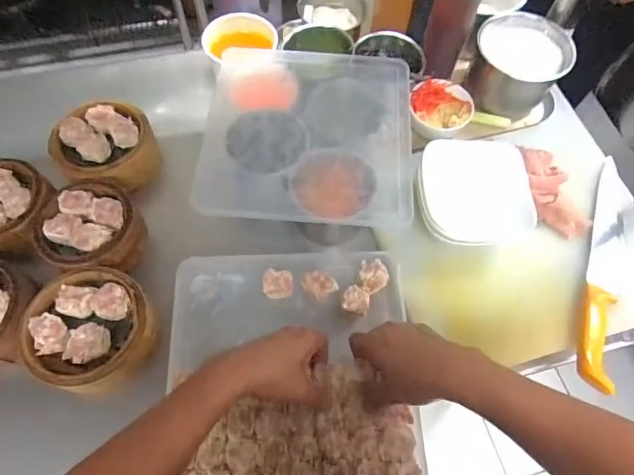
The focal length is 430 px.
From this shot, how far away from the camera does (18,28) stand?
5.092ft

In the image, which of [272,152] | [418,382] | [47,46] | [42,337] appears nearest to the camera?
[418,382]

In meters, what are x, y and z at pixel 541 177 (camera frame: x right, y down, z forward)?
(0.316, -0.085, 0.603)

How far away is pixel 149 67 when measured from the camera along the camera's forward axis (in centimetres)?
70.0

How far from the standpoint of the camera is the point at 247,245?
0.77 m

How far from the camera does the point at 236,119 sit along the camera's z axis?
24.28 inches

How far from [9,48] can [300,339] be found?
178.9 centimetres

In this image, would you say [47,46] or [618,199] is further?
[47,46]

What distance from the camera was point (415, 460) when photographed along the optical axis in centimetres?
48.9

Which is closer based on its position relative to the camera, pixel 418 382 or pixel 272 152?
pixel 418 382

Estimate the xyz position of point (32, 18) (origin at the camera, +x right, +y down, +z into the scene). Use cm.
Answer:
(-103.0, -79.3, 154.5)

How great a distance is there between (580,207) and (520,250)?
11.6cm

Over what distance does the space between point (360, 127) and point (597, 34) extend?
1.23 m

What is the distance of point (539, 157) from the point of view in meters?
0.61

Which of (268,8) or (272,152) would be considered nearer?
(272,152)

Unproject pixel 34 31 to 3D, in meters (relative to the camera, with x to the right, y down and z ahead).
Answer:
(-1.049, -0.765, 1.584)

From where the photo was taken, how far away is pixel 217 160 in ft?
1.95

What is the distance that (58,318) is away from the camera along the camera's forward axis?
505 millimetres

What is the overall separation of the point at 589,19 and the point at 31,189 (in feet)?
5.32

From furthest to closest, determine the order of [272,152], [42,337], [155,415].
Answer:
1. [272,152]
2. [42,337]
3. [155,415]

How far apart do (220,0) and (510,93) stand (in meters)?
1.42

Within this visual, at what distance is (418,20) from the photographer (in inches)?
27.93

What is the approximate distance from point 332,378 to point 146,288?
0.35 m
